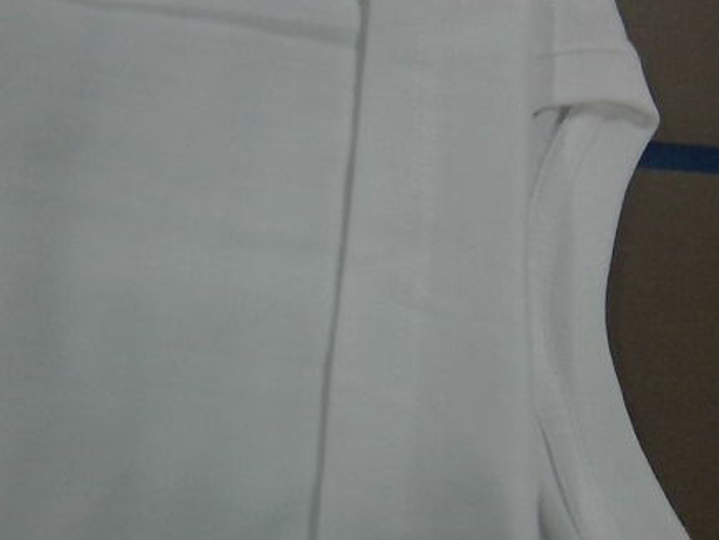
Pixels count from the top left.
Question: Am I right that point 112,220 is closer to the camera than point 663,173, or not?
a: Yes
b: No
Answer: a

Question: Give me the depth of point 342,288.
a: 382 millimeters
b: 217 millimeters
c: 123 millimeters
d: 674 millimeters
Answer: b

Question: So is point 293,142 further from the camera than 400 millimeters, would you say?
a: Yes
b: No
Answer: b

